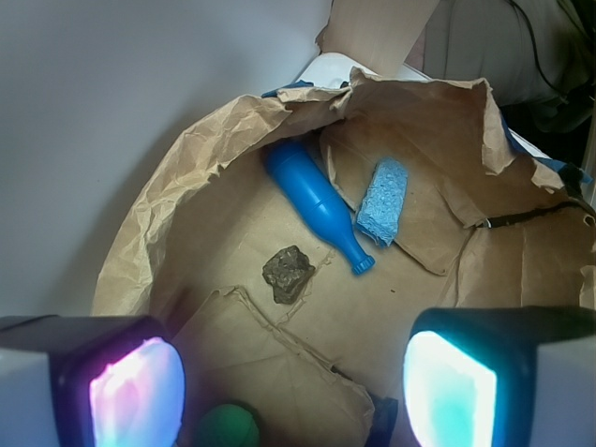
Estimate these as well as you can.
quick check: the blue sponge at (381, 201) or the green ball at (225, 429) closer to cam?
the green ball
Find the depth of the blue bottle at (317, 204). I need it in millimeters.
222 millimeters
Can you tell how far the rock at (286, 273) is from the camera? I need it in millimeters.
207 millimeters
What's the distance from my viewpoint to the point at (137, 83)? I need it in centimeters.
13.1 centimeters
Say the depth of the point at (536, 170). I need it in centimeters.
14.6 centimeters
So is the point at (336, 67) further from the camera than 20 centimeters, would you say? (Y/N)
Y
